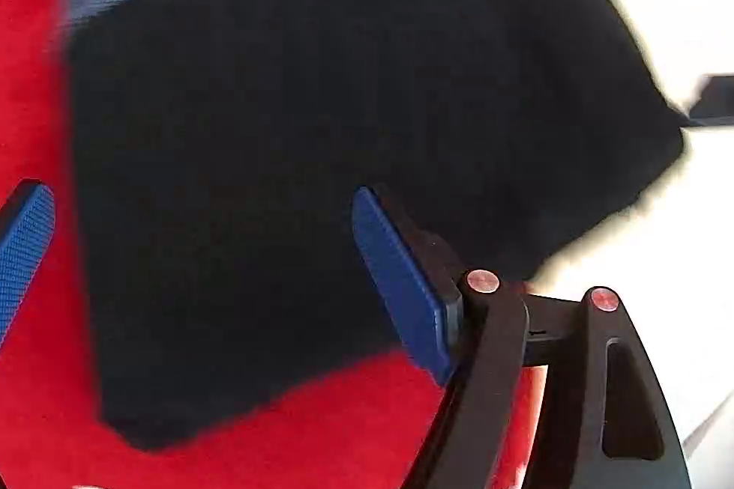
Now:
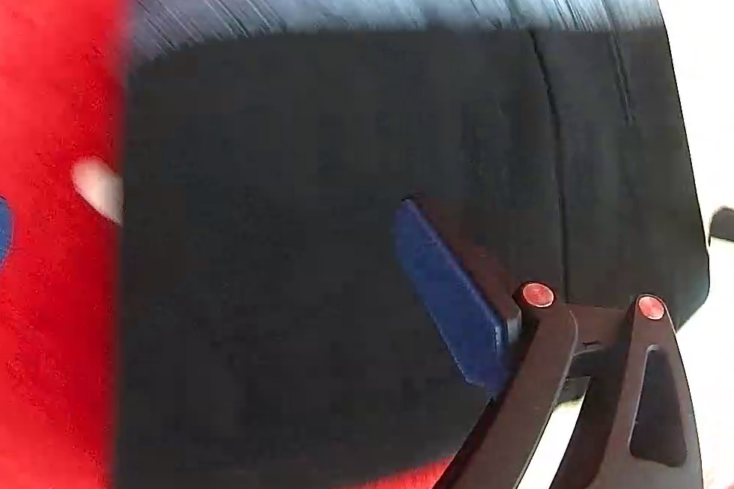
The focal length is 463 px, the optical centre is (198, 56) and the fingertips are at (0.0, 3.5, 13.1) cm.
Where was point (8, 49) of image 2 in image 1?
[9, 72]
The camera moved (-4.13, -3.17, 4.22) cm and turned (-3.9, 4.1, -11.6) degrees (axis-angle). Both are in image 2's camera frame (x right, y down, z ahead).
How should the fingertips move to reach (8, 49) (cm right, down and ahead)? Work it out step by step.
Match in image 1: (9, 72)
Lens distortion: small
With the camera's turn undone = (9, 72) rotated by (3.9, -4.1, 11.6) degrees = (-27, -2)
Shift in y = -2 − 49 = -51 px
Pixels from centre = -2 − 56 = -58 px
Depth = (focal length × move down − pixels from centre × move ahead) / shift = (463 × (-3.17) − (-58) × 4.22) / (-51) = (-1467.71 − (-244.76)) / (-51) = -1222.95 / (-51) = 24.0 cm
Right of the camera ≈ -10.4 cm
Down from the camera ≈ -0.4 cm
Offset = (right, down, depth) − fingertips = (-10.4, -0.4, 24.0) − (0.0, 3.5, 13.1) = (-10.4, -3.9, 10.9) cm
Between the fingers? no
